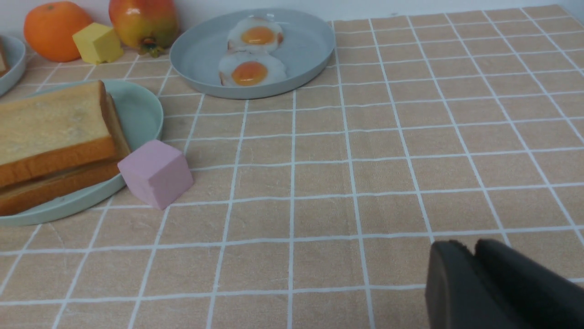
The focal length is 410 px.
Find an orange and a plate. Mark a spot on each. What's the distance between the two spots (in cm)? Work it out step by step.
Orange: pixel (57, 18), depth ≈ 48.4 cm
Plate: pixel (305, 50), depth ≈ 48.6 cm
Gap across the image ≈ 29.1 cm
Depth gap = 48.6 - 48.4 = 0.2 cm
Straight-line distance = sqrt(gap across the image^2 + depth gap^2) = sqrt(29.1^2 + 0.2^2) = 29.1 cm
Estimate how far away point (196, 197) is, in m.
0.327
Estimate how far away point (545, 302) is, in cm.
8.4
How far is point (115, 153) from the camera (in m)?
0.319
